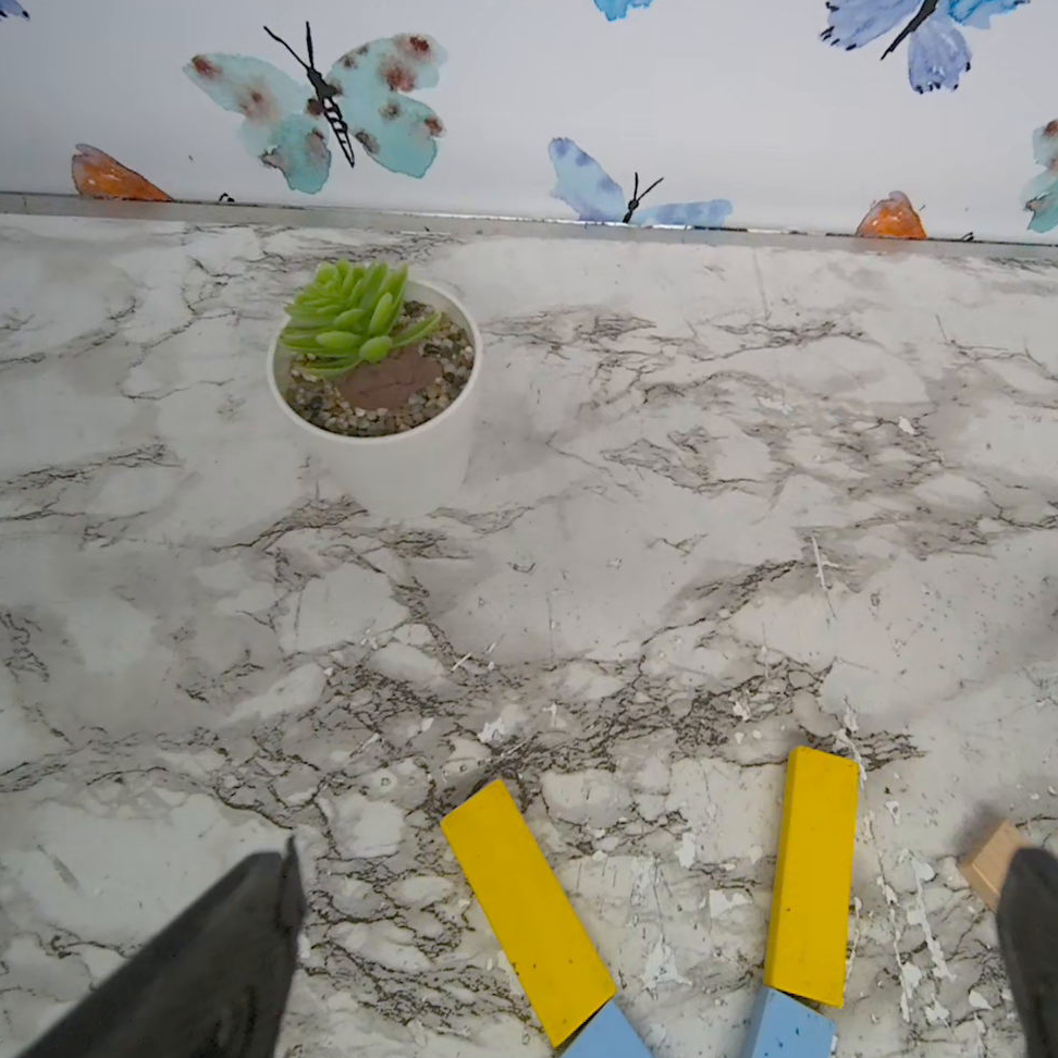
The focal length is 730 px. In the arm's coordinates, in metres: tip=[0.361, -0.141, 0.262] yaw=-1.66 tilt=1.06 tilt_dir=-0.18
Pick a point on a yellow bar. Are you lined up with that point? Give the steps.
Yellow bar: at (569, 984)
Spot straight below the gripper: (543, 947)
Gap right in the picture ≈ 0.011 m
Gap up in the picture ≈ -0.011 m
Picture right, in the arm's axes = (cos(yaw), sin(yaw)) = (cos(-1.66), sin(-1.66)) = (-0.089, -0.996)
Picture up, in the arm's axes = (-sin(yaw), cos(yaw)) = (0.996, -0.089)
Move = gap right · picture right + gap up · picture up = 0.011 · (-0.089, -0.996) + (-0.011) · (0.996, -0.089) = (-0.012, -0.010) m
Goal = tip + move = (0.361, -0.141) + (-0.012, -0.010) = (0.349, -0.151) m
Length of the move = √((-0.012)² + (-0.010)²) = 0.016 m
Lined up (within 0.02 m)? 0.016 < 0.02, so yes
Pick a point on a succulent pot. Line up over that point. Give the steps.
Succulent pot: at (402, 471)
Spot straight below the gripper: (543, 947)
Gap right in the picture ≈ -0.077 m
Gap up in the picture ≈ 0.174 m
Picture right, in the arm's axes = (cos(yaw), sin(yaw)) = (cos(-1.66), sin(-1.66)) = (-0.089, -0.996)
Picture up, in the arm's axes = (-sin(yaw), cos(yaw)) = (0.996, -0.089)
Move = gap right · picture right + gap up · picture up = -0.077 · (-0.089, -0.996) + 0.174 · (0.996, -0.089) = (0.180, 0.061) m
Goal = tip + move = (0.361, -0.141) + (0.180, 0.061) = (0.541, -0.080) m
Length of the move = √(0.180² + 0.061²) = 0.190 m
Lined up already (within 0.02 m)? 0.190 ≥ 0.02, so no
